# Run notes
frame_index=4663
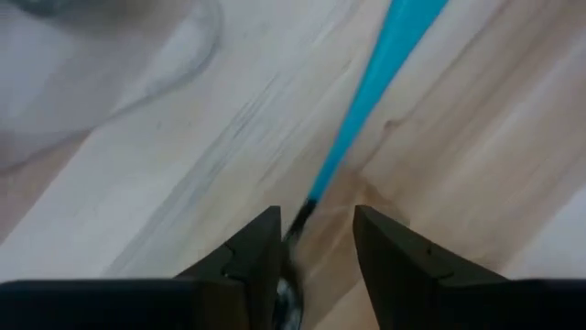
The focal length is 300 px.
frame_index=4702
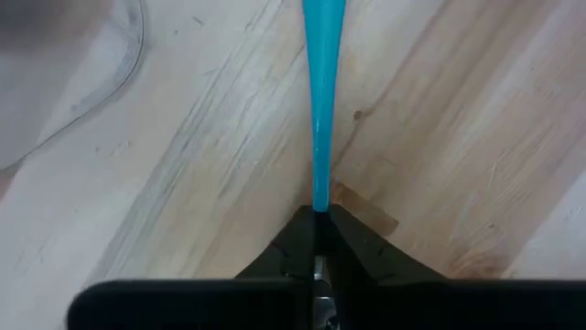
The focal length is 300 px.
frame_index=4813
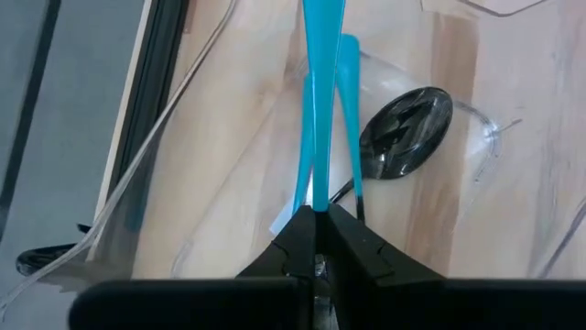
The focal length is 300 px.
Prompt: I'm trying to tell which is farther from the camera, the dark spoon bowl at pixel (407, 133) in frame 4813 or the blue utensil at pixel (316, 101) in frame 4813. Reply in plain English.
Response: The dark spoon bowl is more distant.

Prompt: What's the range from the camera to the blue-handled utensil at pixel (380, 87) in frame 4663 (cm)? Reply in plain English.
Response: Approximately 12.6 cm.

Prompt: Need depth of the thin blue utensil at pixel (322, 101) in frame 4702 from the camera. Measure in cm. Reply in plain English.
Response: That's 10.1 cm.

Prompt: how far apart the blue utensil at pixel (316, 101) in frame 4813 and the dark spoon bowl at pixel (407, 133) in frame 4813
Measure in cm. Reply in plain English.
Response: It's about 9.4 cm.

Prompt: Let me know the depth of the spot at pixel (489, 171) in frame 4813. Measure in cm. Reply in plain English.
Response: It's roughly 18.5 cm from the lens.

